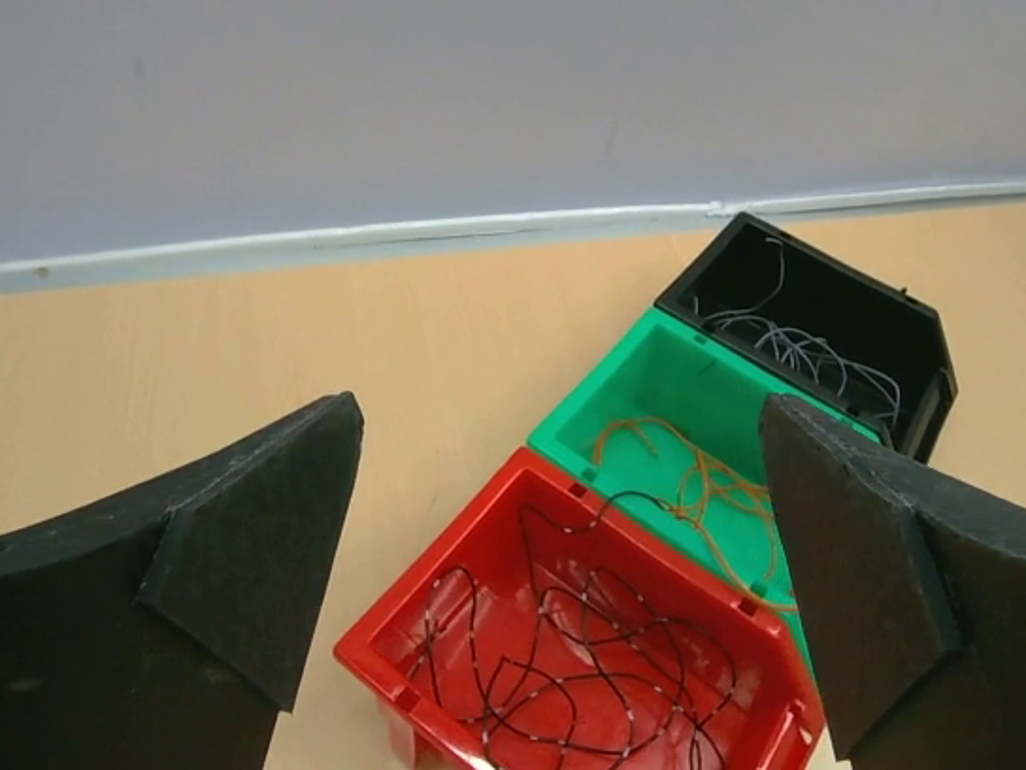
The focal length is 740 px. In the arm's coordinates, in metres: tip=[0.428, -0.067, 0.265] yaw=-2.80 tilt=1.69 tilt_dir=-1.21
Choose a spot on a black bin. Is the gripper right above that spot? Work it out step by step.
Black bin: pixel (828, 327)
Spot straight below the gripper: (499, 763)
Gap right in the image ≈ 0.195 m
Gap up in the image ≈ 0.253 m
Image right, in the arm's axes = (cos(yaw), sin(yaw)) = (cos(-2.80), sin(-2.80)) = (-0.942, -0.335)
Image up, in the arm's axes = (-sin(yaw), cos(yaw)) = (0.335, -0.942)
Move = gap right × image right + gap up × image up = 0.195 × (-0.942, -0.335) + 0.253 × (0.335, -0.942) = (-0.099, -0.304) m
Target = tip + move = (0.428, -0.067) + (-0.099, -0.304) = (0.329, -0.371) m
Distance to move = √((-0.099)² + (-0.304)²) = 0.320 m
Lined up (within 0.02 m)? 0.320 ≥ 0.02, so no
